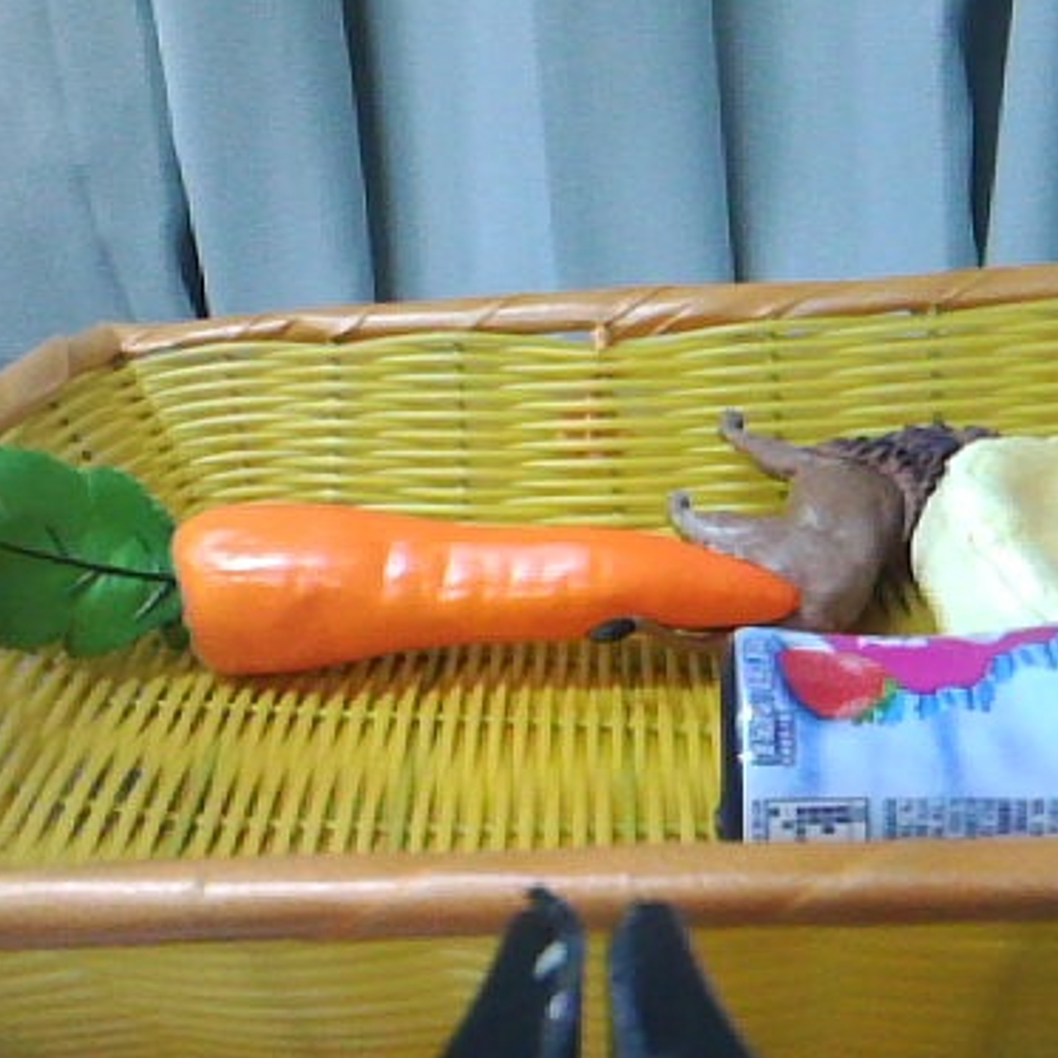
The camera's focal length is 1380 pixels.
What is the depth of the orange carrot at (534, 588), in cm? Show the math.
True span ≈ 14.0 cm
Endpoints: (180, 588), (795, 588)
Span in pixels = 795 - 180 = 615 px
Depth = focal length · true span / span in pixels = 1380 · 14.0 / 615 = 31.4 cm
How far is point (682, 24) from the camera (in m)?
0.560
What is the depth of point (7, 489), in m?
0.310
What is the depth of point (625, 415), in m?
0.395
